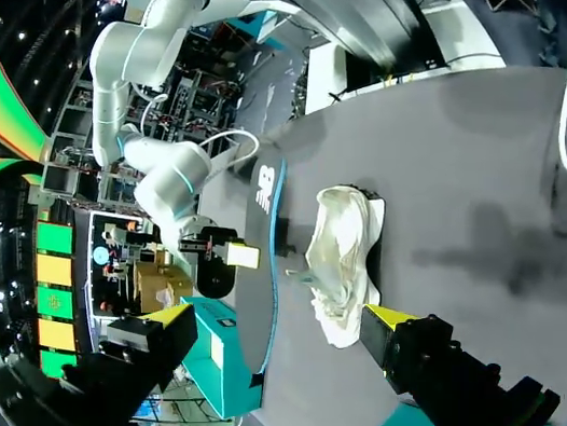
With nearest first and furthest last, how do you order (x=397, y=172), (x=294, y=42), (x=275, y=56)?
1. (x=397, y=172)
2. (x=294, y=42)
3. (x=275, y=56)

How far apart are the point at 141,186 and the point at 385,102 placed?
0.53 metres

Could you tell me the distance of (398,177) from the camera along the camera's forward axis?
0.37 metres

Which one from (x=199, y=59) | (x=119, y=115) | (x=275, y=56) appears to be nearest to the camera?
(x=119, y=115)

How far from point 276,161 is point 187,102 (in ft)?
8.75

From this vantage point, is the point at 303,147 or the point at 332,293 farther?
the point at 303,147

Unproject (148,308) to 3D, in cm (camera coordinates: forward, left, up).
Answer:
(253.8, 187.5, -128.9)

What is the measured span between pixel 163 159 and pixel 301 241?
36.5cm

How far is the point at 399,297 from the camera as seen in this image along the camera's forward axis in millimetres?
332

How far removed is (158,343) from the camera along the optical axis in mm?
65

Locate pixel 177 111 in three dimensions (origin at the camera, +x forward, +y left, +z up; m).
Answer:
(2.275, 1.237, 1.196)

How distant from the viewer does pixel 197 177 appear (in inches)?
17.40

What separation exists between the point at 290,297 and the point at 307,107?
2.542 feet

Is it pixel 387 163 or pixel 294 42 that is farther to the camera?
pixel 294 42

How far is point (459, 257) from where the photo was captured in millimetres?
266

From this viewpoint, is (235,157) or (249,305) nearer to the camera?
(249,305)

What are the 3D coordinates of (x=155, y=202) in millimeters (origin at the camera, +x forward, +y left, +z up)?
(396, 249, 24)

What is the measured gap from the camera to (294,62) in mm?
1953

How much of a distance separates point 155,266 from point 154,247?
3.879 ft

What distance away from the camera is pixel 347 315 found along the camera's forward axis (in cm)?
33.3

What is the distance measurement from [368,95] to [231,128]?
100.69 inches

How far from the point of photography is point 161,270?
3201mm

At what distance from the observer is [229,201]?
2.758 ft
